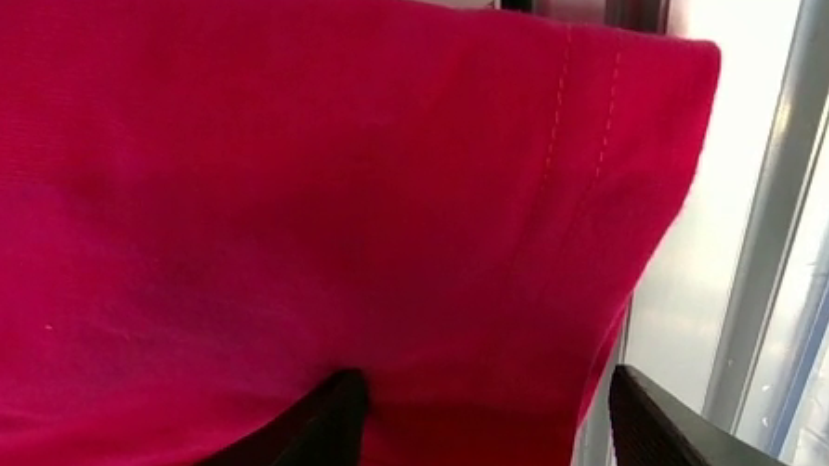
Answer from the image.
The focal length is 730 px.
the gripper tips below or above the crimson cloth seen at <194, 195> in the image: below
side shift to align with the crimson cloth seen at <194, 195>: 43 mm left
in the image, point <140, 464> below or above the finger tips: below
